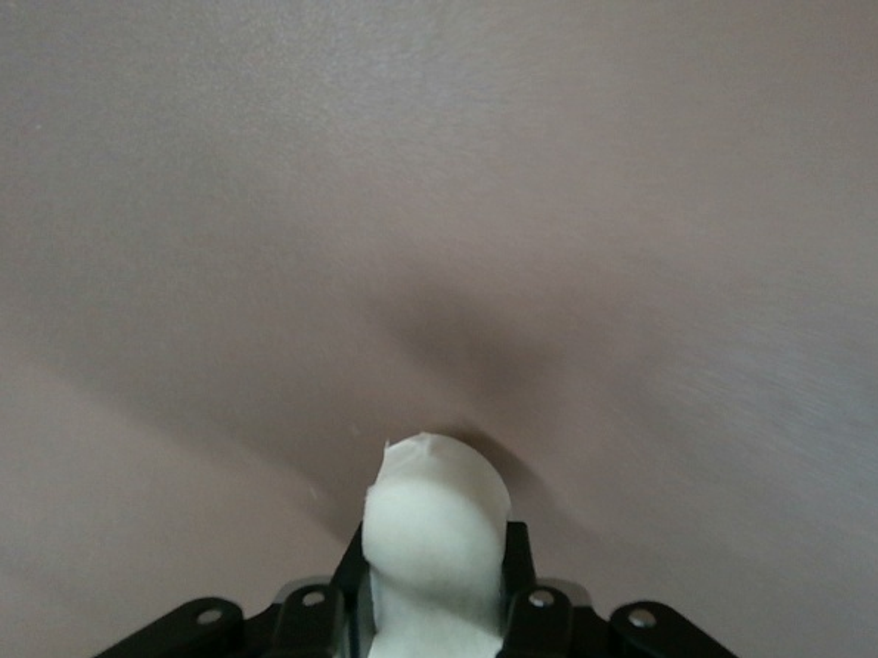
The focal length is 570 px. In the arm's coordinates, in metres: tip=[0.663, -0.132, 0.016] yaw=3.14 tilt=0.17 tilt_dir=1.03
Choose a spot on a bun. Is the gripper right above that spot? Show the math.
Bun: pixel (436, 548)
Going straight down, the gripper lands at: (440, 576)
Gap right in the image ≈ 0.004 m
Gap up in the image ≈ 0.025 m
Image right, in the arm's axes = (cos(yaw), sin(yaw)) = (cos(3.14), sin(3.14)) = (-1.000, 0.002)
Image up, in the arm's axes = (-sin(yaw), cos(yaw)) = (-0.002, -1.000)
Move = gap right × image right + gap up × image up = 0.004 × (-1.000, 0.002) + 0.025 × (-0.002, -1.000) = (-0.004, -0.025) m
New position = tip + move = (0.663, -0.132) + (-0.004, -0.025) = (0.659, -0.157) m
Length of the move = √((-0.004)² + (-0.025)²) = 0.025 m
Lined up (within 0.02 m)? 0.025 ≥ 0.02, so no
